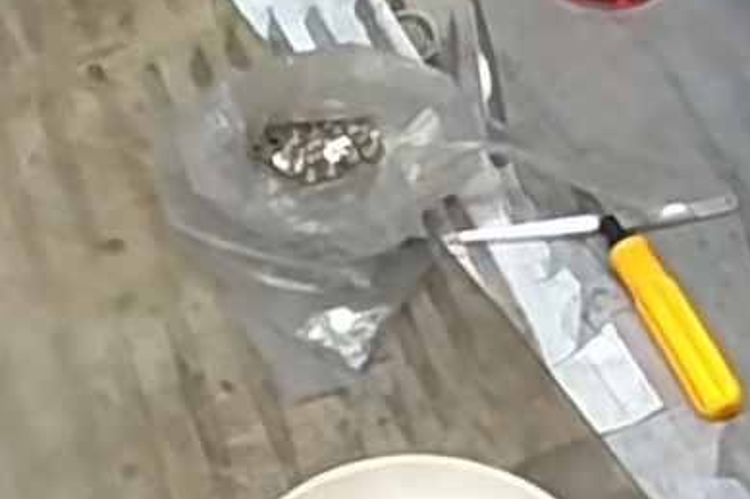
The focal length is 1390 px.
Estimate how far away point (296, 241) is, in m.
0.464
